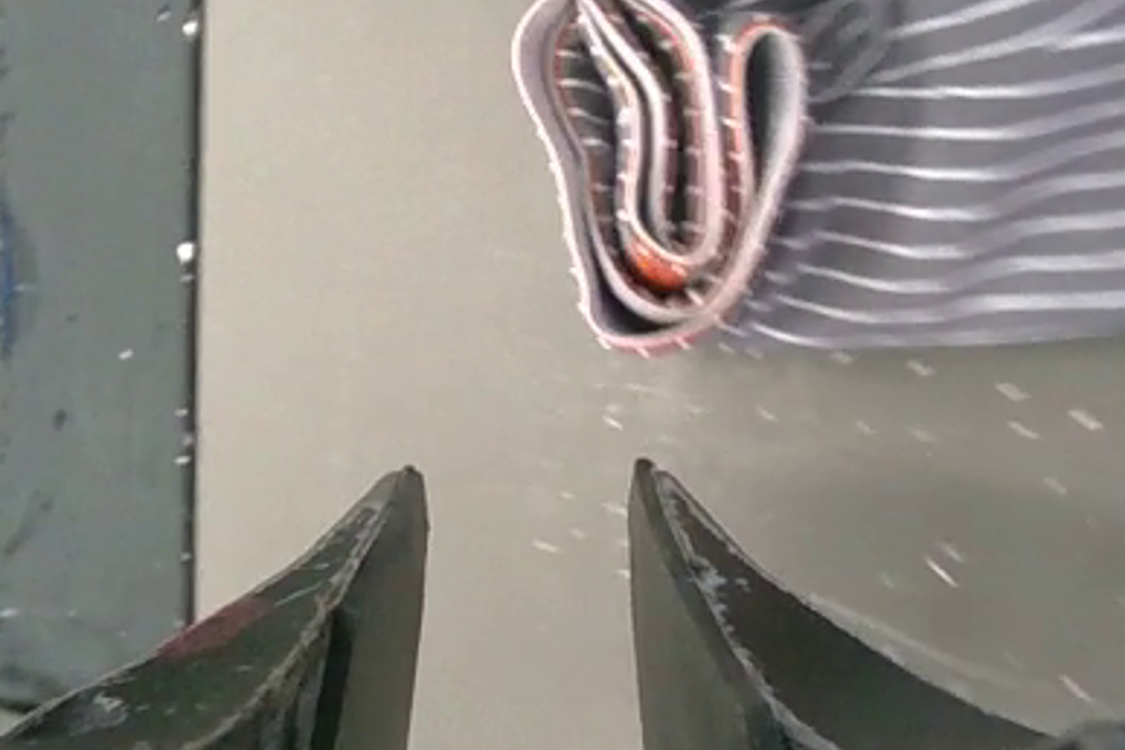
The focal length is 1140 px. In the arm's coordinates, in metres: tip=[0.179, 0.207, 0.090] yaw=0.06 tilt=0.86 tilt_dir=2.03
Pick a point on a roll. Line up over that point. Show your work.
Roll: pixel (649, 164)
Spot straight below the gripper: (707, 412)
Offset right in the picture ≈ -0.003 m
Offset up in the picture ≈ 0.046 m
Picture right, in the arm's axes = (cos(yaw), sin(yaw)) = (cos(0.06), sin(0.06)) = (0.998, 0.060)
Picture up, in the arm's axes = (-sin(yaw), cos(yaw)) = (-0.060, 0.998)
Move = offset right · picture right + offset up · picture up = -0.003 · (0.998, 0.060) + 0.046 · (-0.060, 0.998) = (-0.006, 0.046) m
Target = tip + move = (0.179, 0.207) + (-0.006, 0.046) = (0.173, 0.253) m
Length of the move = √((-0.006)² + 0.046²) = 0.046 m
Lined up before the move (within 0.02 m)? 0.046 ≥ 0.02, so no
